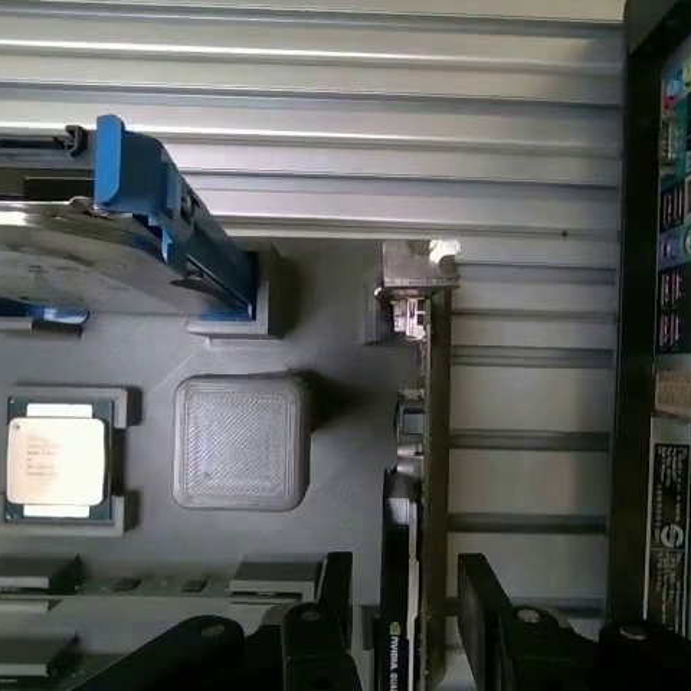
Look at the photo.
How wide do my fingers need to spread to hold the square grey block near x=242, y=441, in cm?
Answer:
It's about 2.9 cm across.
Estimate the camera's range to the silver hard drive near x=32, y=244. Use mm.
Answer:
I'd say 130 mm.
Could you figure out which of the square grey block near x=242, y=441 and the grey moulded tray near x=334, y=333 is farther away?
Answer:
Probably the grey moulded tray.
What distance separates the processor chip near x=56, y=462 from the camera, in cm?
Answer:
Approximately 24.3 cm.
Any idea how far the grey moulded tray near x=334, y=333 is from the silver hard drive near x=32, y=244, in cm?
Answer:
14.7 cm
